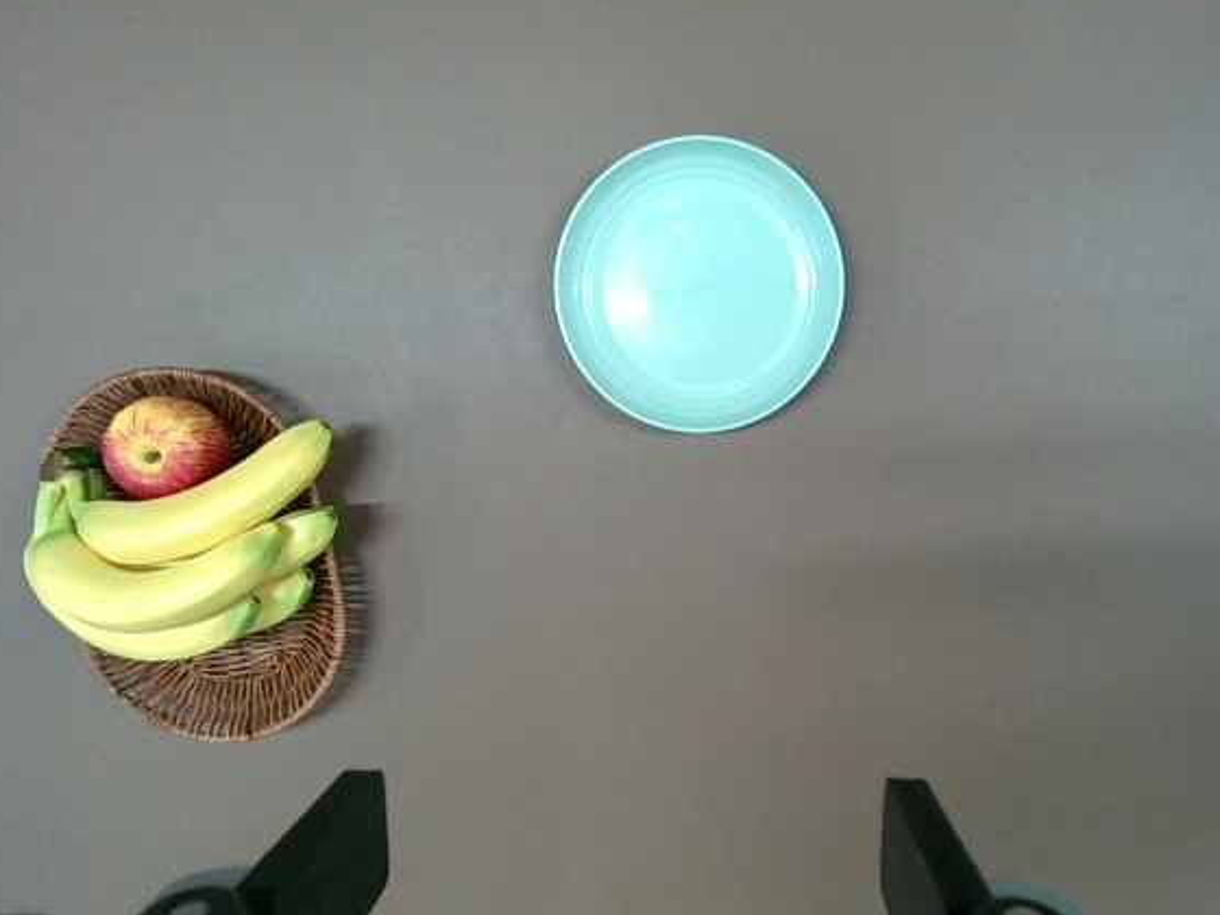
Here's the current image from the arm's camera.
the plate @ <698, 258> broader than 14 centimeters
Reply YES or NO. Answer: YES
